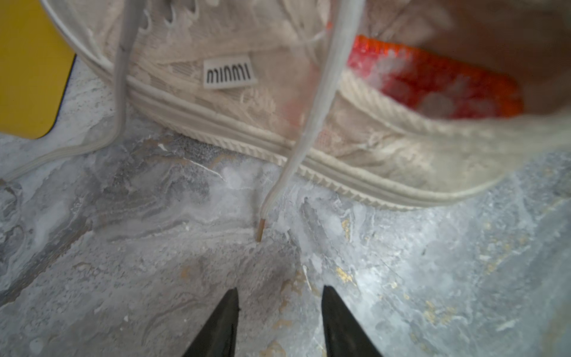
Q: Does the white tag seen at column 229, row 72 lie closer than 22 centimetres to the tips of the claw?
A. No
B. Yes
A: B.
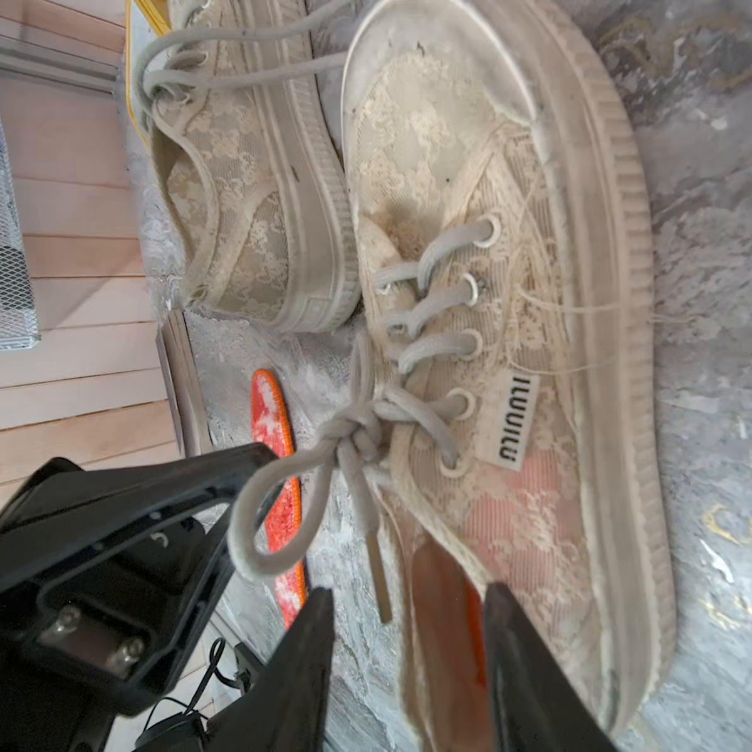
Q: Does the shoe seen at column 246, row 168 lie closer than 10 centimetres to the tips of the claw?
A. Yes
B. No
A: B.
